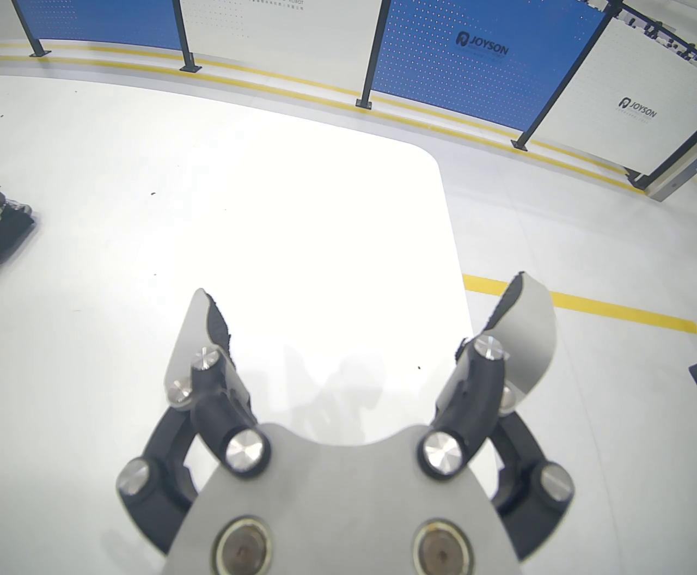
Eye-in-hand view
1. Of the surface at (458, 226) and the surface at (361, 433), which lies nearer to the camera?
the surface at (361, 433)
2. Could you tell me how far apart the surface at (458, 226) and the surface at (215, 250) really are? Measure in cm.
~157.5 cm
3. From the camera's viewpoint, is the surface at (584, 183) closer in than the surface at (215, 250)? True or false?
false
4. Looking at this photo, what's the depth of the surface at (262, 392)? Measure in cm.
~19.4 cm
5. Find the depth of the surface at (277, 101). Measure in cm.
~206.3 cm
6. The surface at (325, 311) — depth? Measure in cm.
~23.9 cm
